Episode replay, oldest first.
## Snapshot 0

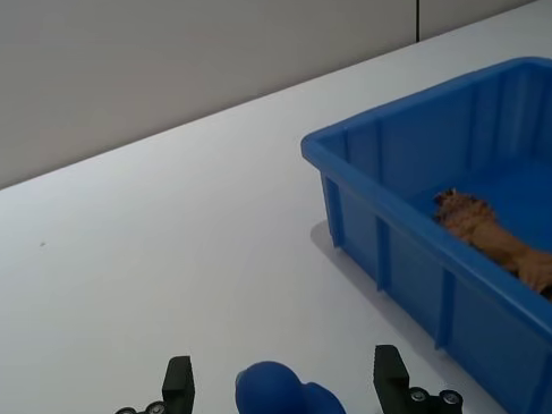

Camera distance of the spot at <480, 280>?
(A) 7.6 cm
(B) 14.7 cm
B
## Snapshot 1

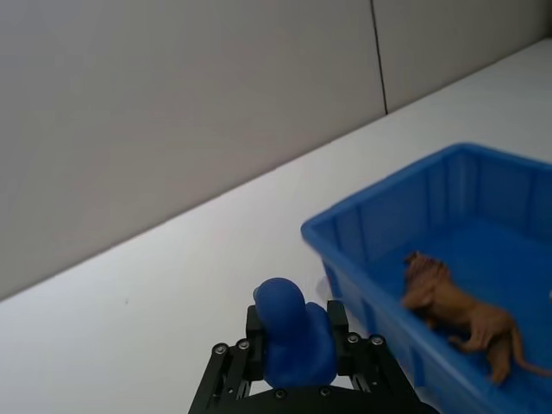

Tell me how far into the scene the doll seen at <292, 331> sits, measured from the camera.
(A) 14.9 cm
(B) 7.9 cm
A
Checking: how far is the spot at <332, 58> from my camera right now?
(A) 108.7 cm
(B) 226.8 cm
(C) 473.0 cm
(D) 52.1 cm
D
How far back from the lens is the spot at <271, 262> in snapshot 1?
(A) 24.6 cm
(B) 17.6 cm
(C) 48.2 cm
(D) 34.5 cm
D
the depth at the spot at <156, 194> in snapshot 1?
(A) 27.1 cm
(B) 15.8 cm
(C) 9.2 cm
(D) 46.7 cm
D
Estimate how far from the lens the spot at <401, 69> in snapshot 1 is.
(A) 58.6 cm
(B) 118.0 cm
A
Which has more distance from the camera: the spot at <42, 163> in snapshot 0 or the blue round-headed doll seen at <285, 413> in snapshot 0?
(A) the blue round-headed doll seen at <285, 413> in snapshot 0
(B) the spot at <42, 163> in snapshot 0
B
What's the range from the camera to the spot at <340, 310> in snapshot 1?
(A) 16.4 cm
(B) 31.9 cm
A
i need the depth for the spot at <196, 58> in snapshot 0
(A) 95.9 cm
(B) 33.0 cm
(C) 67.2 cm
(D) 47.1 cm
D
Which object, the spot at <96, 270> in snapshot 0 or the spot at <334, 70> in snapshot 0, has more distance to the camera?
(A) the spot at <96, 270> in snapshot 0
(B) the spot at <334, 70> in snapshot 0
B
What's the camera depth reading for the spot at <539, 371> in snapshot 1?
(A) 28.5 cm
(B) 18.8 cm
B
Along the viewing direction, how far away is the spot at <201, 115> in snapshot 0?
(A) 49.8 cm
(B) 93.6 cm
A
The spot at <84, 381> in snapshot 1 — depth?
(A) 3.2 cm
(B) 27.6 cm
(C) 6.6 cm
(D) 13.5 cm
B
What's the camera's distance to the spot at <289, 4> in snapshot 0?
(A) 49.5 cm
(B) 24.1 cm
A
